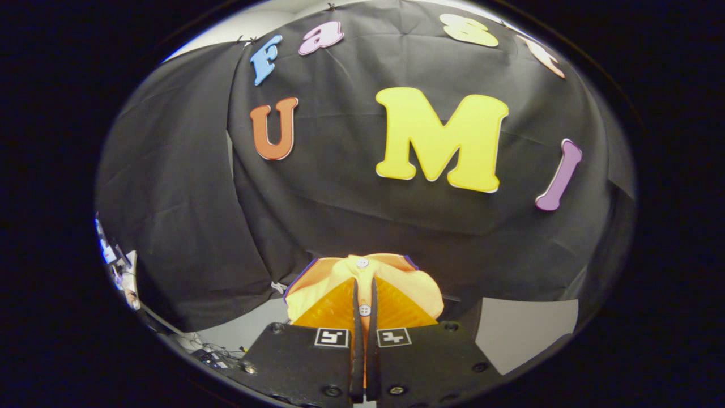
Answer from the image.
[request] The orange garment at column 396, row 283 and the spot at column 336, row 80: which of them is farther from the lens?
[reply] spot at column 336, row 80
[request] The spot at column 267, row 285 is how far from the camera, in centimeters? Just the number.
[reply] 109.8
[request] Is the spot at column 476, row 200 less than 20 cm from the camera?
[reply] no
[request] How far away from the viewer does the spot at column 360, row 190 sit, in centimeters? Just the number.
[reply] 60.9
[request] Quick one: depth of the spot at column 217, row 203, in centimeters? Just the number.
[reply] 67.7
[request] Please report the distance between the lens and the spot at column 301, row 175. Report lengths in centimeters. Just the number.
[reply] 68.2
